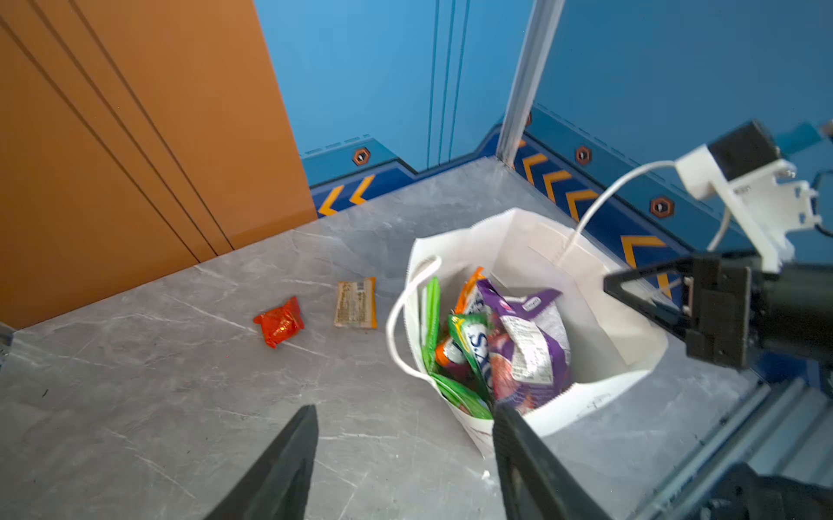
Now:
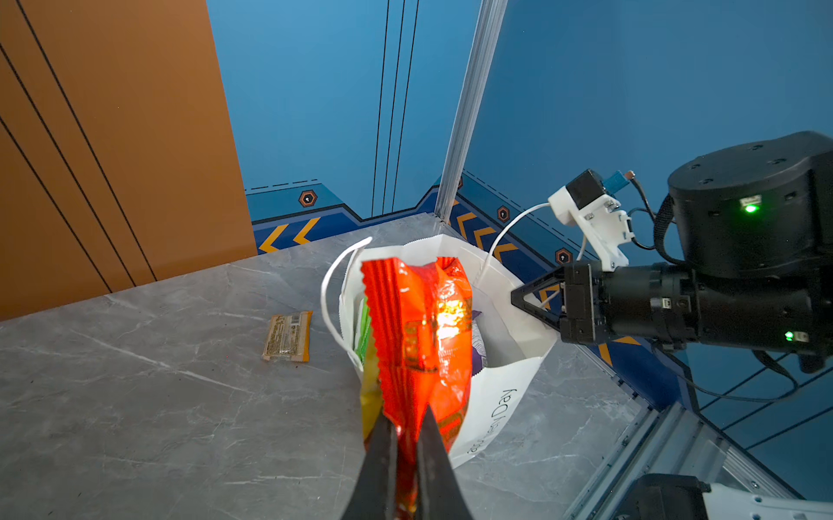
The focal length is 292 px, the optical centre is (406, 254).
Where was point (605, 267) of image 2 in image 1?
[768, 266]
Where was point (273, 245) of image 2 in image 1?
[332, 207]
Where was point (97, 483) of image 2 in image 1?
[217, 431]
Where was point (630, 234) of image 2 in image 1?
[814, 218]
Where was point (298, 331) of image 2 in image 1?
[364, 298]
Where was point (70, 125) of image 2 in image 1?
[135, 111]
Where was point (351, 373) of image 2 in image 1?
hidden
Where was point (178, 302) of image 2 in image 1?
[254, 270]
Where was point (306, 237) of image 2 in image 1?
[362, 196]
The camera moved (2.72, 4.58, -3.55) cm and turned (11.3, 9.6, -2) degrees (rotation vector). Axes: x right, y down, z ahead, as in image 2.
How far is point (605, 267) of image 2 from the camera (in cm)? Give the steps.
In image 1: (768, 266)
Lens distortion: small
With the camera's turn undone = (768, 266) rotated by (-11.3, -9.6, 2) degrees = (671, 328)
Shift in x = 671 - 605 = 66 px
Pixels from centre = 671 - 406 = 265 px
Depth = (focal length * move right - pixels from centre * move ahead) / shift = (292 * 2.72 - 265 * (-3.55)) / 66 = (794.24 - (-940.75)) / 66 = 1734.99 / 66 = 26.3 cm
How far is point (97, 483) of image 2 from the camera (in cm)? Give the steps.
In image 1: (217, 431)
Lens distortion: small, but non-square pixels can throw off triangulation
Depth ~ 36.7 cm
